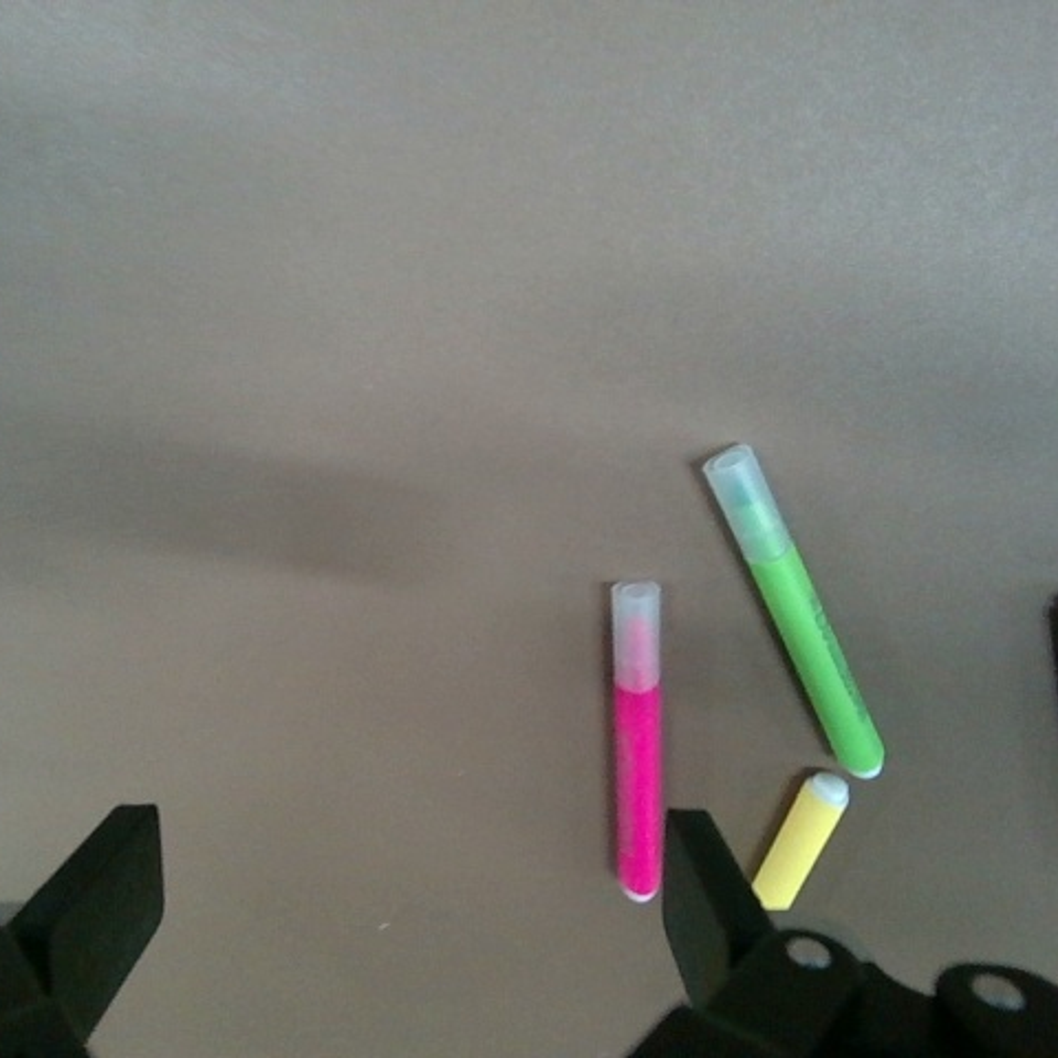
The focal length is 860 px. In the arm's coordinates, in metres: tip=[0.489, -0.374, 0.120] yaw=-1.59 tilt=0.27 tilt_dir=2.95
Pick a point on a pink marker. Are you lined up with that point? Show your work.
Pink marker: at (633, 600)
Where the gripper would land: (452, 594)
Error right in the image ≈ 0.059 m
Error up in the image ≈ 0.000 m
Image right, in the arm's axes = (cos(yaw), sin(yaw)) = (cos(-1.59), sin(-1.59)) = (-0.019, -1.000)
Image up, in the arm's axes = (-sin(yaw), cos(yaw)) = (1.000, -0.019)
Move = error right × image right + error up × image up = 0.059 × (-0.019, -1.000) + 0.000 × (1.000, -0.019) = (-0.001, -0.059) m
Goal = tip + move = (0.489, -0.374) + (-0.001, -0.059) = (0.488, -0.433) m
Length of the move = √((-0.001)² + (-0.059)²) = 0.059 m
Lined up (within 0.02 m)? 0.059 ≥ 0.02, so no
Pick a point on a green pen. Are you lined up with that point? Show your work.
Green pen: at (732, 472)
Where the gripper would land: (452, 594)
Error right in the image ≈ 0.085 m
Error up in the image ≈ 0.045 m
Image right, in the arm's axes = (cos(yaw), sin(yaw)) = (cos(-1.59), sin(-1.59)) = (-0.019, -1.000)
Image up, in the arm's axes = (-sin(yaw), cos(yaw)) = (1.000, -0.019)
Move = error right × image right + error up × image up = 0.085 × (-0.019, -1.000) + 0.045 × (1.000, -0.019) = (0.043, -0.086) m
Goal = tip + move = (0.489, -0.374) + (0.043, -0.086) = (0.532, -0.460) m
Length of the move = √(0.043² + (-0.086)²) = 0.096 m
Lined up (within 0.02 m)? 0.096 ≥ 0.02, so no
